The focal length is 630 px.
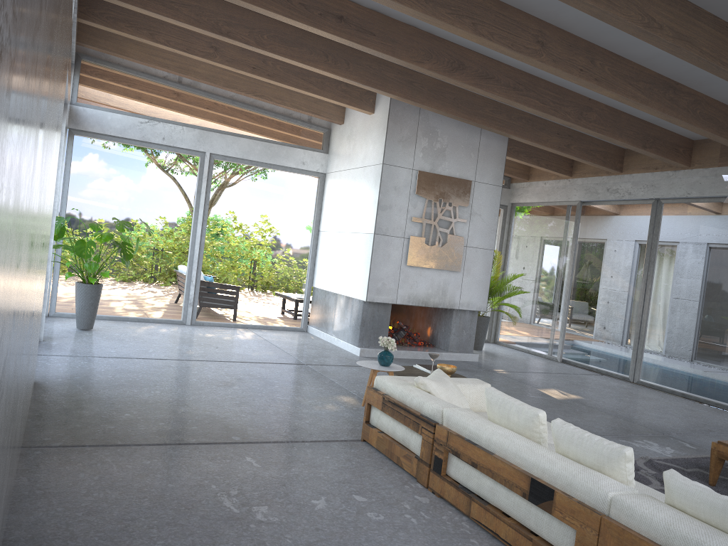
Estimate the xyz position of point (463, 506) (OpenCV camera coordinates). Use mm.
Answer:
(569, 1331, 3594)

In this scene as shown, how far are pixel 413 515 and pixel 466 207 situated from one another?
6353 millimetres

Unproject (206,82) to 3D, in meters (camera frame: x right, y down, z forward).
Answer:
(-2.29, -2.76, 9.16)

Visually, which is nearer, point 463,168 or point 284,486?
point 284,486

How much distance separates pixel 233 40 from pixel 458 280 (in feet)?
14.9

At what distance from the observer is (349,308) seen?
924cm

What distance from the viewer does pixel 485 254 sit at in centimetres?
951

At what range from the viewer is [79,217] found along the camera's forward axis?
9.06 metres

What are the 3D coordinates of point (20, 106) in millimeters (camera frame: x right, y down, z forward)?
(-763, -368, 1399)

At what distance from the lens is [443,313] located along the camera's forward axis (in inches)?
384

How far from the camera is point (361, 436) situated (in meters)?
4.84

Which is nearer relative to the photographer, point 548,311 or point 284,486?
point 284,486

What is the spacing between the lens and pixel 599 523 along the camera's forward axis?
2721 millimetres

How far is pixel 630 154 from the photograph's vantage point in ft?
31.5

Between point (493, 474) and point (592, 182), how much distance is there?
7942 mm

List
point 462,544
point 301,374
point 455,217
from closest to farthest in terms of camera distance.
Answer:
point 462,544 → point 301,374 → point 455,217

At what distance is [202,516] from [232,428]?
1.55m

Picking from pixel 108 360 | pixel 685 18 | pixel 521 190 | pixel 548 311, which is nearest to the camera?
pixel 685 18

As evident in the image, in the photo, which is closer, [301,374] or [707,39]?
[707,39]

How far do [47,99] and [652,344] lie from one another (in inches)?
343

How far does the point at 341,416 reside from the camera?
17.9 ft

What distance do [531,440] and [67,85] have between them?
5.32 metres

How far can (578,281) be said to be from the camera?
1056 centimetres
